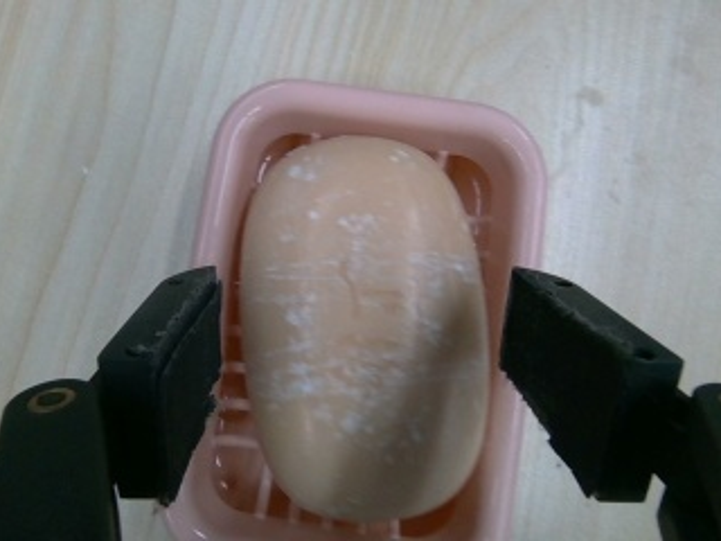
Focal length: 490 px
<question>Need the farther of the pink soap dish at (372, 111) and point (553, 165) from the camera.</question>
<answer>Point (553, 165)</answer>
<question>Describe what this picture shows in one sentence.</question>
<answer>A peach-coloured bar of soap with white marks sits in a pink soap dish on a light wood-grain surface, with black gripper fingers on either side.</answer>
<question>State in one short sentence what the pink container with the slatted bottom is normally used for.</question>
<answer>It is normally used to hold a bar of soap and let it drain.</answer>
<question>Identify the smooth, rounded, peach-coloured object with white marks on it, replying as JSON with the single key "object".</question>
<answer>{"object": "bar of soap"}</answer>
